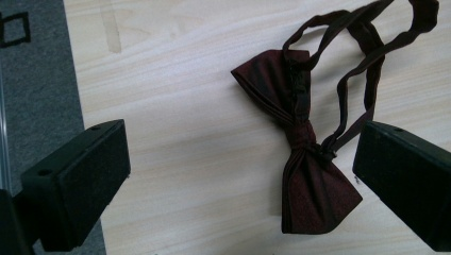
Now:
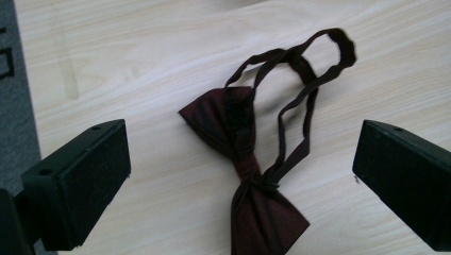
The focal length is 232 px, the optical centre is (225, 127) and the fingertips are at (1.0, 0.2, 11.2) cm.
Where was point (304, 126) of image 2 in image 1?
[367, 97]
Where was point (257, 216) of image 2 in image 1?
[312, 185]
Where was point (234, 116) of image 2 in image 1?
[294, 79]
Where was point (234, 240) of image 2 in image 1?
[287, 208]
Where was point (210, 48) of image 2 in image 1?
[264, 7]
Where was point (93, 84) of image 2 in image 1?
[136, 38]
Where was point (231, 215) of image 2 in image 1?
[283, 183]
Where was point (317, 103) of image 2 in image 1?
[381, 72]
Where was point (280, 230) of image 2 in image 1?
[332, 202]
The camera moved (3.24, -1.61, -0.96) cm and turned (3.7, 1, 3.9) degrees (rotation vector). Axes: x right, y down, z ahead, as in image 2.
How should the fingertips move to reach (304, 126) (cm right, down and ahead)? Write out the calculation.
Same point in image 1: (367, 97)
Lens distortion: small
Without the rotation = (367, 97) rotated by (-3.7, -1, -3.9) degrees = (359, 103)
Parallax in x = 359 - 304 = 55 px
Pixels from centre = 359 - 225 = 134 px
Depth = (focal length × move right - pixels from centre × move ahead) / parallax = (232 × 3.24 - 134 × (-0.96)) / 55 = (751.68 - (-128.64)) / 55 = 880.32 / 55 = 16.0 cm
Right of the camera = (x - centre x) × depth / focal length = (304 - 225) × 16.0 / 232 = 5.4 cm
Down from the camera = (y - centre y) × depth / focal length = (126 - 127) × 16.0 / 232 = -0.1 cm
Offset = (right, down, depth) - fingertips = (5.4, -0.1, 16.0) - (1.0, 0.2, 11.2) = (4.4, -0.3, 4.8) cm
Between the fingers? no
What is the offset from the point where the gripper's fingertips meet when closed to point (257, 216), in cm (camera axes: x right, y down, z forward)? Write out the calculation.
Same point in image 1: (312, 185)
Lens distortion: small
Without the rotation = (312, 185) rotated by (-3.7, -1, -3.9) degrees = (313, 195)
Parallax in x = 313 - 257 = 56 px
Pixels from centre = 313 - 225 = 88 px
Depth = (focal length × move right - pixels from centre × move ahead) / parallax = (232 × 3.24 - 88 × (-0.96)) / 56 = (751.68 - (-84.48)) / 56 = 836.16 / 56 = 14.9 cm
Right of the camera = (x - centre x) × depth / focal length = (257 - 225) × 14.9 / 232 = 2.1 cm
Down from the camera = (y - centre y) × depth / focal length = (216 - 127) × 14.9 / 232 = 5.7 cm
Offset = (right, down, depth) - fingertips = (2.1, 5.7, 14.9) - (1.0, 0.2, 11.2) = (1.1, 5.5, 3.7) cm
Between the fingers? no
